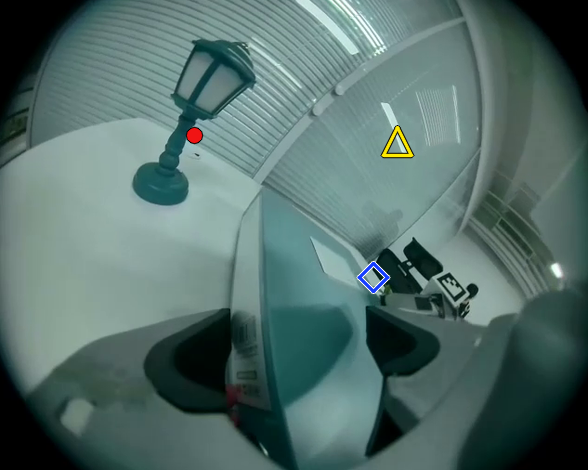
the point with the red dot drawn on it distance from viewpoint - 295 mm
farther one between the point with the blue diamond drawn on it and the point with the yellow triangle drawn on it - the point with the blue diamond drawn on it
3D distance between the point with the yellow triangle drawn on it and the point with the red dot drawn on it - 728 mm
